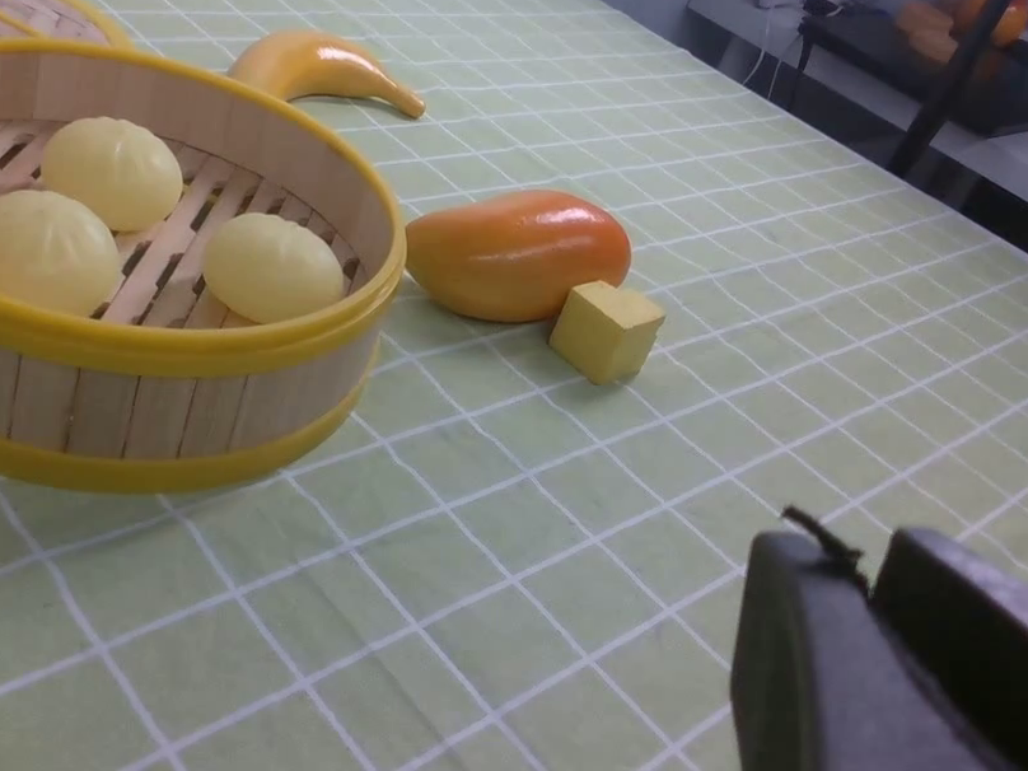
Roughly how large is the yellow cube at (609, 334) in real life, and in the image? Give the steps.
Physical span ≈ 4.7 cm
Edges: (559, 314), (650, 352)
Apparent span = sqrt((650 - 559)^2 + (352 - 314)^2) = 99 px
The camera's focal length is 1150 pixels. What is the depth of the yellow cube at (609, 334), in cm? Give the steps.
Depth = focal length * physical span / apparent span = 1150 * 4.7 / 99 = 54.6 cm
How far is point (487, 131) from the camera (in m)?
0.772
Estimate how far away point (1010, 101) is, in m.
1.313
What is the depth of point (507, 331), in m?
0.560
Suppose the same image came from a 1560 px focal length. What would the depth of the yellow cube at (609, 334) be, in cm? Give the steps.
Depth = focal length * physical span / apparent span = 1560 * 4.7 / 99 = 74.1 cm
